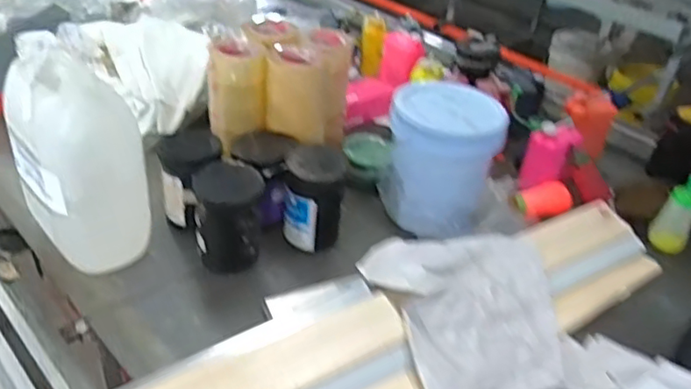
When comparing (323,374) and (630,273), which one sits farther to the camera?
(630,273)

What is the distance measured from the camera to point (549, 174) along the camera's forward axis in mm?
1207

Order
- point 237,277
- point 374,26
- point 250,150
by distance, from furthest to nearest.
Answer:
point 374,26
point 250,150
point 237,277

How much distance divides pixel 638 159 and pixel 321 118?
0.764 metres

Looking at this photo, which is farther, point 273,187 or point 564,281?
point 564,281

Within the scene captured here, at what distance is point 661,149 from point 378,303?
2.690 ft

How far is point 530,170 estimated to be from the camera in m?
1.220

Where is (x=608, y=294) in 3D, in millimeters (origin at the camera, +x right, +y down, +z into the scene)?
(489, 187, 1133)

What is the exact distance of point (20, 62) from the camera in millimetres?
886

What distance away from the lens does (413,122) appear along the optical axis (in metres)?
1.003

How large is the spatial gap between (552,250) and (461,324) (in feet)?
1.293

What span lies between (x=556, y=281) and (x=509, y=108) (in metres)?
0.377

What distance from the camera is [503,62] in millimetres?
1462

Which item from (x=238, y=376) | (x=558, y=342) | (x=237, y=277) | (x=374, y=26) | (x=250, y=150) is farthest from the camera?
(x=374, y=26)

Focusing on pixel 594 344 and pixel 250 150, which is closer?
pixel 594 344

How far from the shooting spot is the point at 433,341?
2.860 feet

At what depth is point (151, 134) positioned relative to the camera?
123.5cm

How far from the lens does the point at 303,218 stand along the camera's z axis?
1026 millimetres

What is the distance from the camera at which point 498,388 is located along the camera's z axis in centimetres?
85.1

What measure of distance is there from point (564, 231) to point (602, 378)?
337 mm

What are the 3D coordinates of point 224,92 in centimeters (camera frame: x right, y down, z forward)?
(-21.5, -18.2, 108.3)

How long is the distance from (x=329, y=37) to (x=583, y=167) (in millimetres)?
557

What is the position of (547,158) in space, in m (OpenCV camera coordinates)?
(0.397, -0.072, 1.195)
